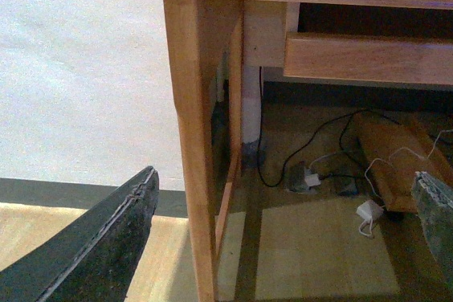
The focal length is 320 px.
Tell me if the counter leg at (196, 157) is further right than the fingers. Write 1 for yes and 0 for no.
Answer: 0
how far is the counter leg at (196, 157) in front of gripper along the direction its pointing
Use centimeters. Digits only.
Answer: 27.1
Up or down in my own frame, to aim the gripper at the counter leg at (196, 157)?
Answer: down
